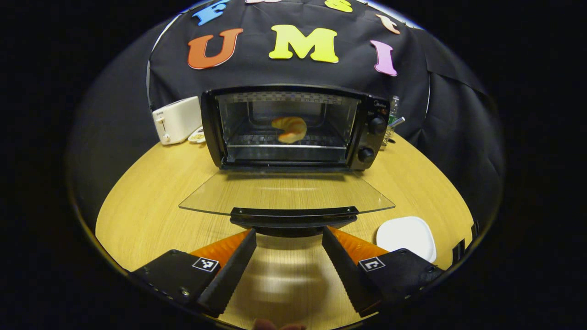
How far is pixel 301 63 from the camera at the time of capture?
1.564 ft

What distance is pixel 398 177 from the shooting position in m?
0.29

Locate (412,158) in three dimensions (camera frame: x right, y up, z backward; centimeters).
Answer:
(40.8, 4.3, -37.5)

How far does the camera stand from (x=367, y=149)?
24.7 cm

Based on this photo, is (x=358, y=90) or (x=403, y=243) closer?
(x=403, y=243)

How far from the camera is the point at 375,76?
19.61 inches

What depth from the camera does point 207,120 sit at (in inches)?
7.84

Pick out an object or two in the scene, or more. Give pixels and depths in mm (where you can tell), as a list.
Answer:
- toaster [177, 120]: 330 mm
- glass door [286, 195]
- electric oven [293, 128]
- table [152, 202]
- door handle [293, 211]: 139 mm

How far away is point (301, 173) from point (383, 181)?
0.18 m

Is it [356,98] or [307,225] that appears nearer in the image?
[307,225]

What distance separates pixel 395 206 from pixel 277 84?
12.42 inches

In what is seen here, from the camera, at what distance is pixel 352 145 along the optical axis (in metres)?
0.25

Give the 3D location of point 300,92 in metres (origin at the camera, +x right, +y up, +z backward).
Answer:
(0.010, 0.130, -0.189)

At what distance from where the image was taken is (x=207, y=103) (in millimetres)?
180

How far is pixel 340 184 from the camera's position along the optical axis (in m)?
0.27

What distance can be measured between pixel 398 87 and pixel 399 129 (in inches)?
11.41

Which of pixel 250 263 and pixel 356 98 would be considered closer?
pixel 250 263

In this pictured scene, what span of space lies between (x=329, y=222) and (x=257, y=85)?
0.741 feet
